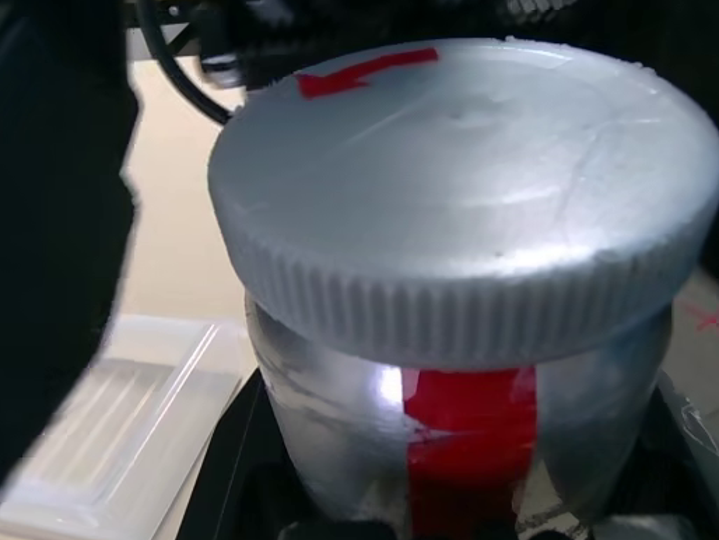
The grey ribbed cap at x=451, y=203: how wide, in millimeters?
About 51 mm across.
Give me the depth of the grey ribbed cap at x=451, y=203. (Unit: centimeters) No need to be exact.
Looks like 5 cm.
